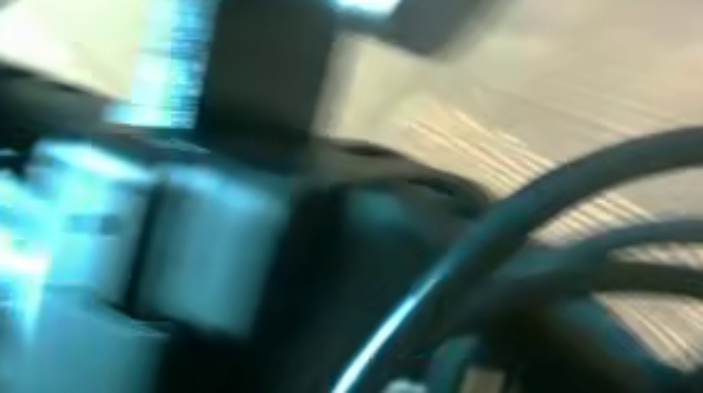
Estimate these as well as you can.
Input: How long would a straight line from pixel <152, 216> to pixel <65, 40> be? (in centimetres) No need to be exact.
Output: Approx. 77 cm.
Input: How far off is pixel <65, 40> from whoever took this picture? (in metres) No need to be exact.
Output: Approx. 0.79 m.
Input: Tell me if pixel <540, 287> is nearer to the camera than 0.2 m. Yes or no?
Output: Yes.
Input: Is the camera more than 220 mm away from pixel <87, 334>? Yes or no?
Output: No.
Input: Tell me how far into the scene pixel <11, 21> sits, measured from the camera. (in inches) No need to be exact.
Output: Approx. 30 in.
